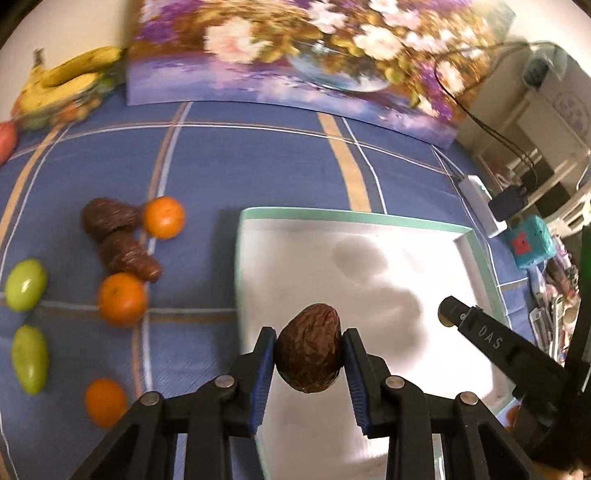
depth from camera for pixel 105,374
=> 123 mm.
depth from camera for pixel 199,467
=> 37 mm.
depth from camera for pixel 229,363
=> 156 mm.
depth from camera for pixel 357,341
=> 99 mm.
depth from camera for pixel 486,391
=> 187 mm.
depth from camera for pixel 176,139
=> 247 mm.
